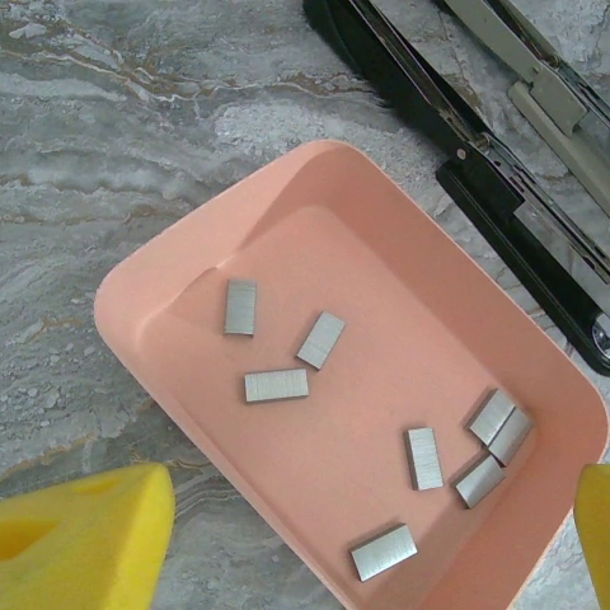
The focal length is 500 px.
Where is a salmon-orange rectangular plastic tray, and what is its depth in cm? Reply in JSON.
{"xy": [317, 228], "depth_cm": 24.9}
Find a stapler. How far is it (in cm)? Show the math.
Pixel: (591, 299)
Opposite edges: (453, 199), (507, 149)
Span in the image = sqrt((507 - 453)**2 + (199 - 149)**2) = 74 px
Physical span ~ 3.9 cm
Distance = focal length * physical span / span in the image = 500 * 3.9 / 74 = 26.4 cm
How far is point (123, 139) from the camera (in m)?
0.240
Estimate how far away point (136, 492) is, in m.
0.081
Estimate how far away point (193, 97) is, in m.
0.259
